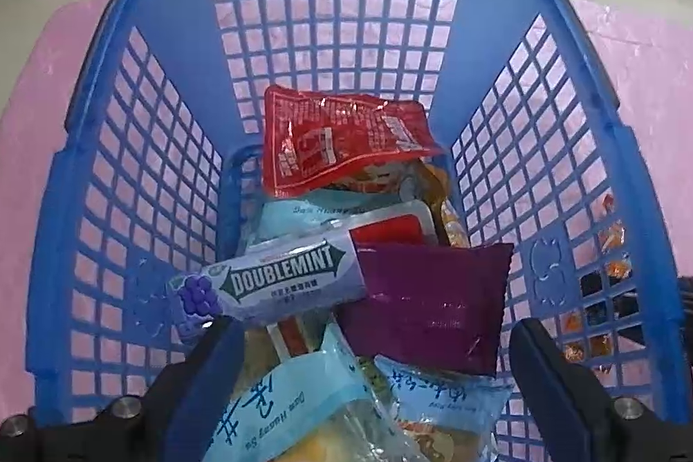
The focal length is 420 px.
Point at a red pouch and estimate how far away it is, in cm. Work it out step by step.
Pixel: (339, 138)
Edges: (262, 142), (437, 146)
Size in pixels = sqrt((437 - 262)**2 + (146 - 142)**2) = 175 px
True size ~ 8.5 cm
Distance = focal length * true size / size in pixels = 420 * 8.5 / 175 = 20.4 cm
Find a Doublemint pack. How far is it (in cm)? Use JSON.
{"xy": [277, 290], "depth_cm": 15.7}
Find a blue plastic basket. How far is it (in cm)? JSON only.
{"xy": [104, 187], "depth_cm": 11.6}
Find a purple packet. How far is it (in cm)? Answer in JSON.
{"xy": [429, 311], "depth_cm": 16.3}
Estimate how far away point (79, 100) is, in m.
0.11
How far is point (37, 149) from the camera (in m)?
0.23
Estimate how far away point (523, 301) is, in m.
0.17
